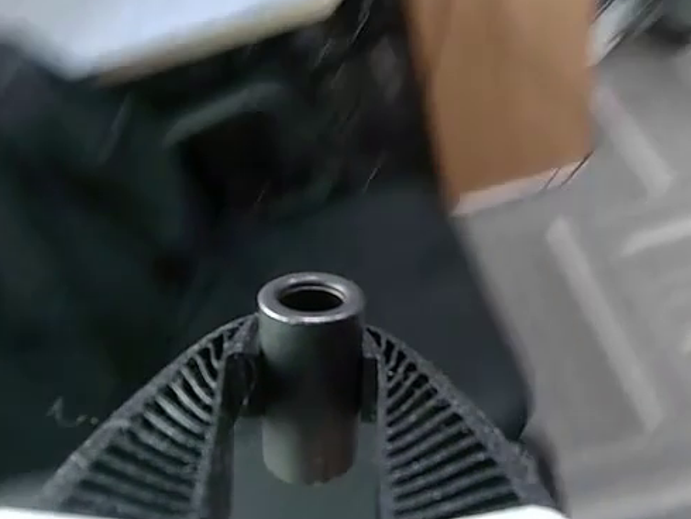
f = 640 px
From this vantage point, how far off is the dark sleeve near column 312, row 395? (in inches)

Its depth is about 4.8 in.

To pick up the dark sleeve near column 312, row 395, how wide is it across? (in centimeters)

1.8 cm

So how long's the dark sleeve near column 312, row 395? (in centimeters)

I'd guess 4.3 cm.

